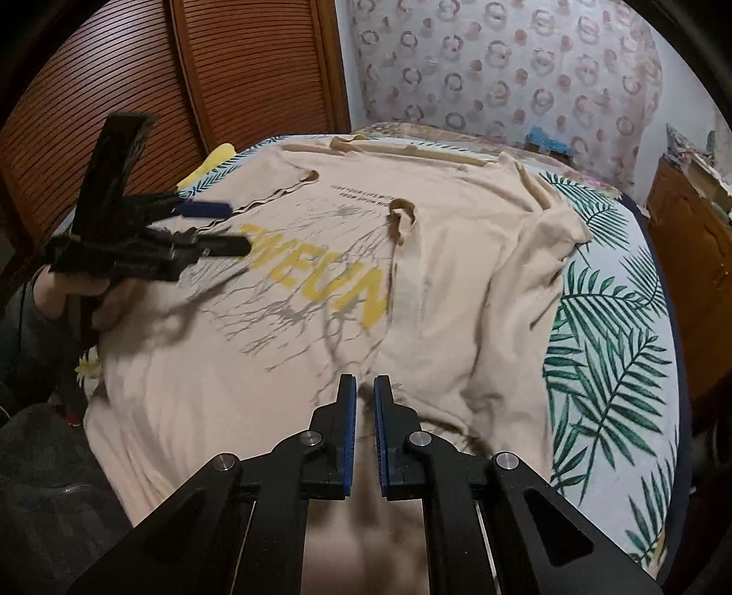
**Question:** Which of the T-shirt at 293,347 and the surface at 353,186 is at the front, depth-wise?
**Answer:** The T-shirt at 293,347.

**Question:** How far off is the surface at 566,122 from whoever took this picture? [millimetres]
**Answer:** 1176mm.

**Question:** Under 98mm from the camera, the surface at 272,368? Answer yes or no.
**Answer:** No.

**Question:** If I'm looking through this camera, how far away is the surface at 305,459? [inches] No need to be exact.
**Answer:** 3in.

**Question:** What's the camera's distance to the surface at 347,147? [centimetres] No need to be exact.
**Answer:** 34cm.

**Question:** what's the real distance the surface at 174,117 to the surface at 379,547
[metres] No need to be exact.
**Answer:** 1.08m.

